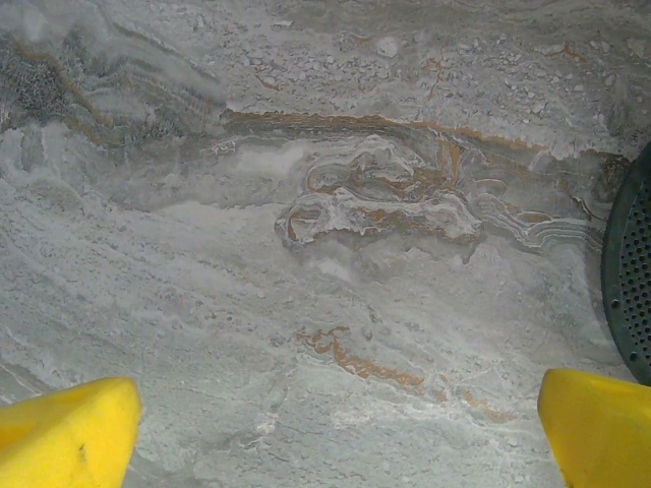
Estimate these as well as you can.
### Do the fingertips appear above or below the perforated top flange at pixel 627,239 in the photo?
below

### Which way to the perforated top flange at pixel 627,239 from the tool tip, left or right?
right

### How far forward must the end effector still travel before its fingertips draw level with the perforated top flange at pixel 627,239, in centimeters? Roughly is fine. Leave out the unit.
11

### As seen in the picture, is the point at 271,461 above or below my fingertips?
below

